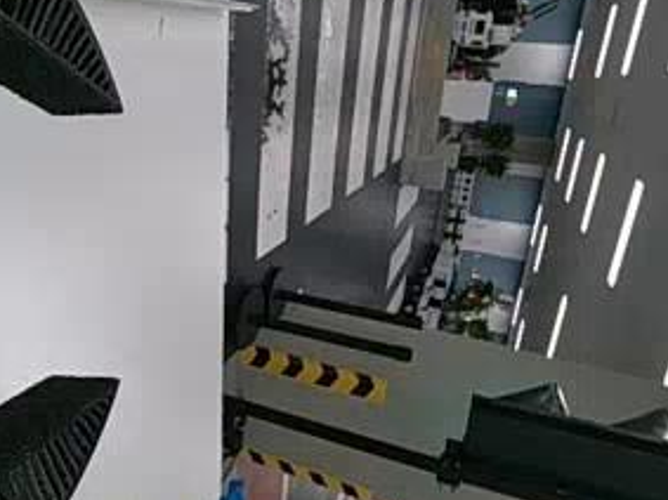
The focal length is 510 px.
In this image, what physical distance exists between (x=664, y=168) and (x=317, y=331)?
4365 mm

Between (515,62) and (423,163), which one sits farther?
(515,62)

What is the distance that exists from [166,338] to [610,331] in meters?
6.22

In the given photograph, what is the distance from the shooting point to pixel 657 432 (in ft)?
5.71

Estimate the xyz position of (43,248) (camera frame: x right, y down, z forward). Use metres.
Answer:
(-0.245, -0.001, 0.415)

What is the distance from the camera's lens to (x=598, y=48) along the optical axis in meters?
10.16

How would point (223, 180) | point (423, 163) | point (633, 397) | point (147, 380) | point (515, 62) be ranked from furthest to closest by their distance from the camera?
point (515, 62), point (423, 163), point (633, 397), point (223, 180), point (147, 380)

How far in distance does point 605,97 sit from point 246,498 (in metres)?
8.54

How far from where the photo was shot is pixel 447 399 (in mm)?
2534

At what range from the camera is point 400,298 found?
9.15 m

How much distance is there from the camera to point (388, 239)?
6.70m

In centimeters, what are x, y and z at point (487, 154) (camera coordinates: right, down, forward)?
(427.9, -269.4, 1464.1)

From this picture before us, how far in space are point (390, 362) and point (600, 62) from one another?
919.4 centimetres

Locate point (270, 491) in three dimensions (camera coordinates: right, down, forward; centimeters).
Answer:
(-40.3, 151.4, 318.1)

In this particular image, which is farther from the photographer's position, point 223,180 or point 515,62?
point 515,62

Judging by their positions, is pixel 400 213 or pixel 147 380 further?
pixel 400 213

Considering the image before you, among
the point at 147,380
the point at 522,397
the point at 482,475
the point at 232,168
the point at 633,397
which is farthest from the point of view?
the point at 633,397

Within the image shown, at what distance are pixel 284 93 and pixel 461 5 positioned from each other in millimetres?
6912

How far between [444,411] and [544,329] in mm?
8074

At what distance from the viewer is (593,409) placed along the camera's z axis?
8.461ft

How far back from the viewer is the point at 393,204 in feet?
21.62

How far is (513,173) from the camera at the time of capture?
14653 millimetres

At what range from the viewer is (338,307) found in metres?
2.97
